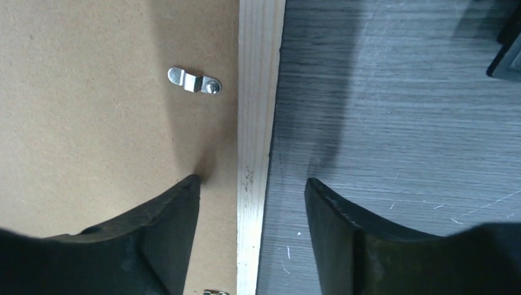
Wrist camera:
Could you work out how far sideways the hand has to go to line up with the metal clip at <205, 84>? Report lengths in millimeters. 20 millimeters left.
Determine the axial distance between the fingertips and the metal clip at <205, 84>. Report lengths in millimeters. 16 millimeters.
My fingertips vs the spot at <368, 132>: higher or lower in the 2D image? Lower.
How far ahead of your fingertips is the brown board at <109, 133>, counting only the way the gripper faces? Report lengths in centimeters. 1.6 centimeters.
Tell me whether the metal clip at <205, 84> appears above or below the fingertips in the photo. Above.
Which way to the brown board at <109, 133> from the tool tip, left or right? Left.
